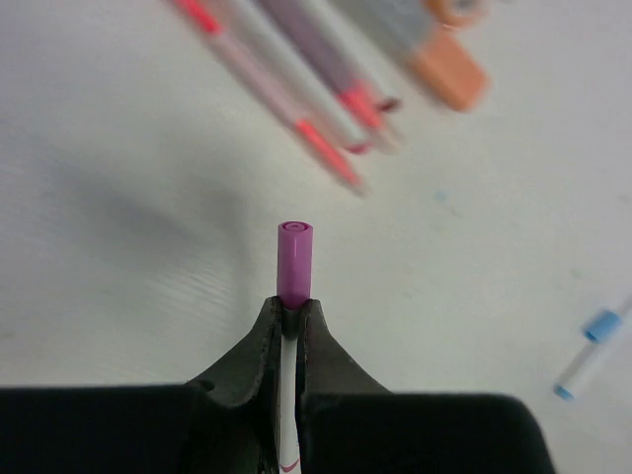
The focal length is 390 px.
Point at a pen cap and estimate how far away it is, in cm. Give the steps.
Pixel: (294, 259)
Opposite edges: (293, 310), (295, 221)
Apparent size = √((295 − 293)² + (310 − 221)²) = 89 px
Real size ≈ 3.1 cm
Distance = focal length × real size / apparent size = 390 × 3.1 / 89 = 13.6 cm
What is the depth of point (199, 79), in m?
0.161
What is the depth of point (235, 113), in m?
0.171
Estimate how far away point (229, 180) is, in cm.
17.9
